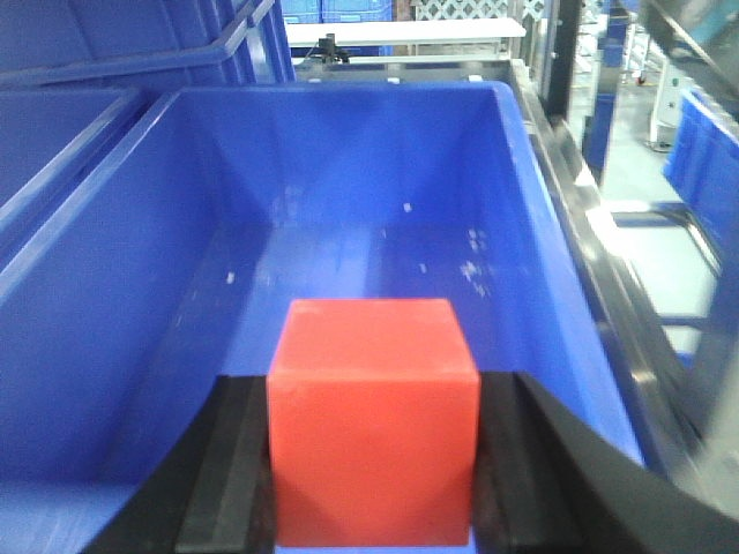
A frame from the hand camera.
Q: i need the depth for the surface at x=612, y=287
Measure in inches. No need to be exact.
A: 22 in or so.
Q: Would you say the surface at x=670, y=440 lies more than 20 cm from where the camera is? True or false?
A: True
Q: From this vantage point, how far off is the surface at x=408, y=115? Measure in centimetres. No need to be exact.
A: Roughly 58 cm from the viewpoint.
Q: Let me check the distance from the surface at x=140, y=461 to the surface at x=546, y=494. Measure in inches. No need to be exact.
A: It's about 16 in.
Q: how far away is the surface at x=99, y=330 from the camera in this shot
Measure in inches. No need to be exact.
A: Roughly 17 in from the viewpoint.
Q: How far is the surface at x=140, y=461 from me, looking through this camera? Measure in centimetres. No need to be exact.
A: Maybe 43 cm.
